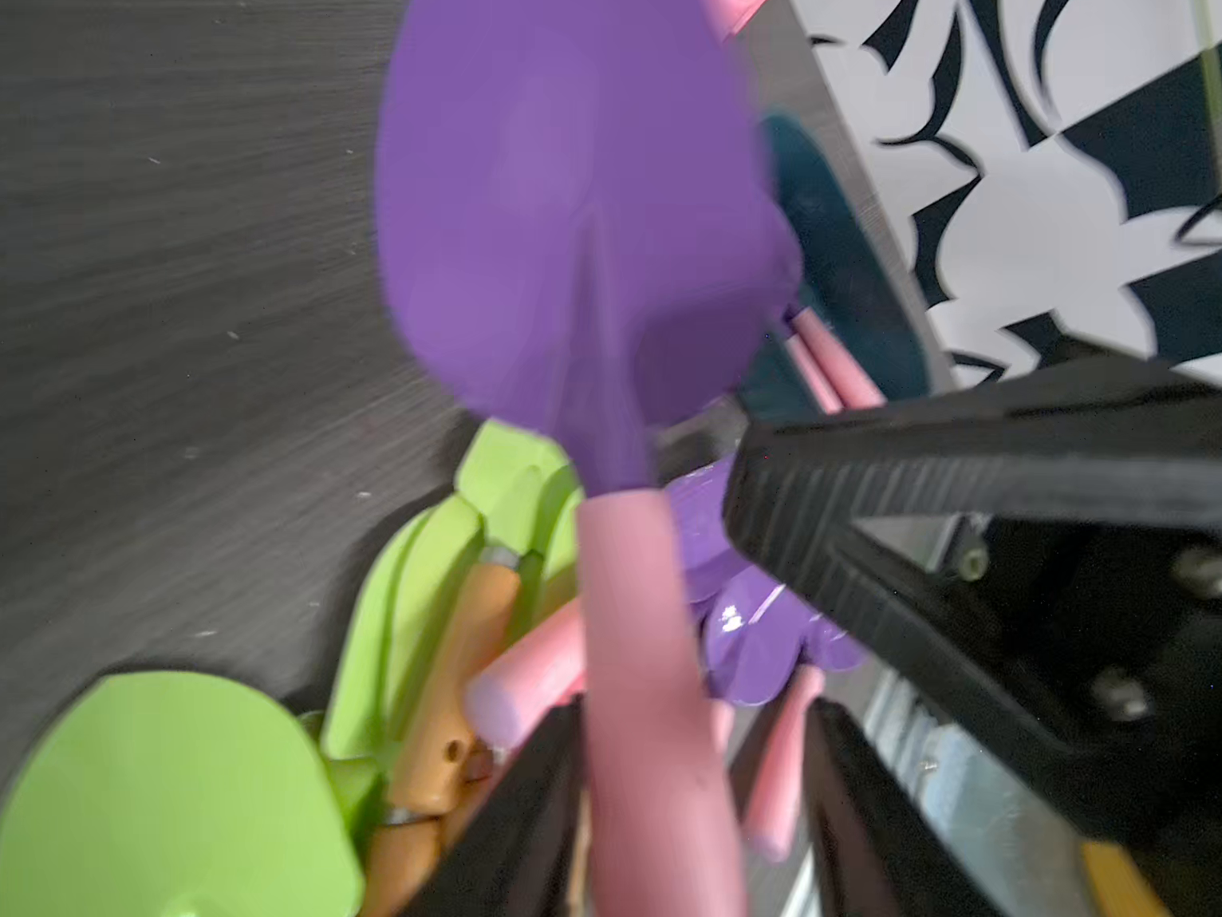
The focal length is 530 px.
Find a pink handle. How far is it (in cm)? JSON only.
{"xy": [668, 876], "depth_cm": 7.5}
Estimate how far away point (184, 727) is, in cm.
15.7
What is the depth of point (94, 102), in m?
0.182
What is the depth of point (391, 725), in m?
0.187
